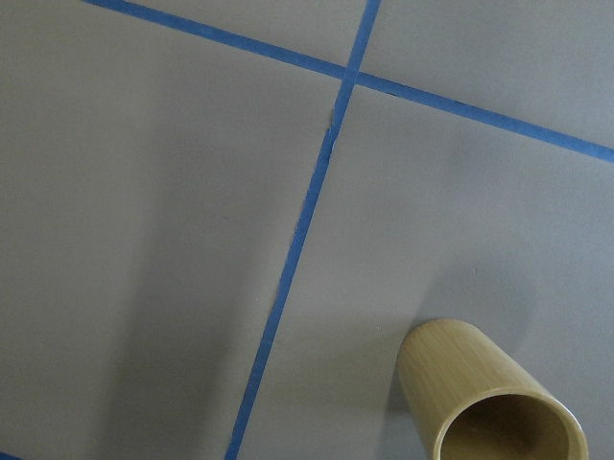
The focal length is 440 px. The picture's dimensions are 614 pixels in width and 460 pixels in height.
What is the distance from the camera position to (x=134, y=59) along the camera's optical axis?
1.171 feet

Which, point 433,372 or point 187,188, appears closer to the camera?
point 433,372

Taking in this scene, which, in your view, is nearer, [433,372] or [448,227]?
[433,372]

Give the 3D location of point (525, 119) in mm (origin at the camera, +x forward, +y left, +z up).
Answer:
(352, -172, 87)

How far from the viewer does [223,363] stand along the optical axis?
1.221ft

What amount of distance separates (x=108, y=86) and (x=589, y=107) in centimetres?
38.5

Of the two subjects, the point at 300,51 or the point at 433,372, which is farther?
the point at 300,51

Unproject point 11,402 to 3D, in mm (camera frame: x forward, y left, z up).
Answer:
(380, 255, -150)

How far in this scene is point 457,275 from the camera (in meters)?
0.362

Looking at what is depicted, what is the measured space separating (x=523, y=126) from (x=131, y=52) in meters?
0.319

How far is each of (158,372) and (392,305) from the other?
0.204 metres

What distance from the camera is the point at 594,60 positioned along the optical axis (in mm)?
348

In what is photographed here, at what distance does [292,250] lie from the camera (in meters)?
0.364

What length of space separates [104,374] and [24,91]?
24.4 centimetres

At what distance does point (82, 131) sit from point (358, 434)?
34.0 cm

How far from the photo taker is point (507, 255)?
0.360 m

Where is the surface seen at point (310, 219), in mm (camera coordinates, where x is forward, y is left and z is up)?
(362, -2, 7)

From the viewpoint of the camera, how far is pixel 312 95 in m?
0.355

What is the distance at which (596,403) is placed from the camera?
36.7 centimetres

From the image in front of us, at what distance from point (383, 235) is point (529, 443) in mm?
174

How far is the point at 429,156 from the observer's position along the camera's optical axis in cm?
35.6
